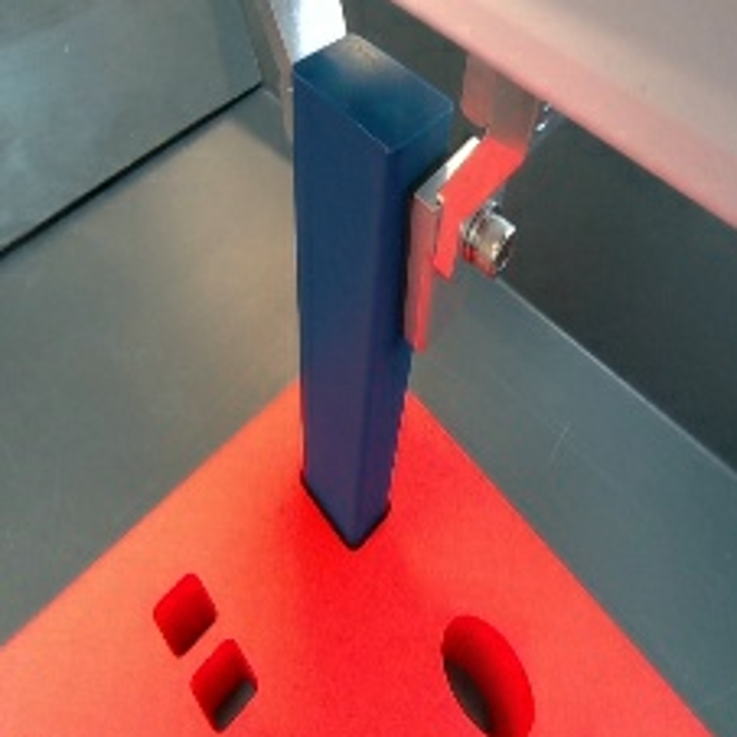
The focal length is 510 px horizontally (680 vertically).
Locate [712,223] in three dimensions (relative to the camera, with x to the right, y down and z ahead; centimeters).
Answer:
(18.0, -5.7, 26.8)

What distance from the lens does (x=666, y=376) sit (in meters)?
0.303

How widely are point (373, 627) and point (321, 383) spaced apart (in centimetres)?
7.5

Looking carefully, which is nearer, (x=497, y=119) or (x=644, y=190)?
(x=497, y=119)

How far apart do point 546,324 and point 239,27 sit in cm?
30.4

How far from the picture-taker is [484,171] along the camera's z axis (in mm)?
109

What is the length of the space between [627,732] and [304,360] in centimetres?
15.1

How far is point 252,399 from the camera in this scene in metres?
0.289

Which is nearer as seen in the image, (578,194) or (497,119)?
(497,119)

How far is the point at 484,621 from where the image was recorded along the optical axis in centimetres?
19.5

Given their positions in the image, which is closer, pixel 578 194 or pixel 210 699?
pixel 210 699

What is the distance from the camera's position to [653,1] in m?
0.061

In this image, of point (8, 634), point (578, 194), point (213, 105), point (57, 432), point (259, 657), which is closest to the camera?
point (259, 657)

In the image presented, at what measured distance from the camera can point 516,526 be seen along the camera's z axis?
214mm

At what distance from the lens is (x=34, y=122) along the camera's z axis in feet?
1.079

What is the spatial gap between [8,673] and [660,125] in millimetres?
219

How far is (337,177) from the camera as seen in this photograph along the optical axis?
0.117 m

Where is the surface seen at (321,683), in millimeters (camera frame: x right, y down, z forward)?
(-17, 84, 180)

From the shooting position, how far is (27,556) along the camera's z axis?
238mm

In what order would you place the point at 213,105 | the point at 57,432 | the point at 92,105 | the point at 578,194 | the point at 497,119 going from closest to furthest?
the point at 497,119 → the point at 57,432 → the point at 578,194 → the point at 92,105 → the point at 213,105

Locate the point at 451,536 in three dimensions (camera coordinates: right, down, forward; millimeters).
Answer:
(34, 52, 209)

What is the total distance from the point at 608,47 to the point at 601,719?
179 mm

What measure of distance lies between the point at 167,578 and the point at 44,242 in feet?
0.758
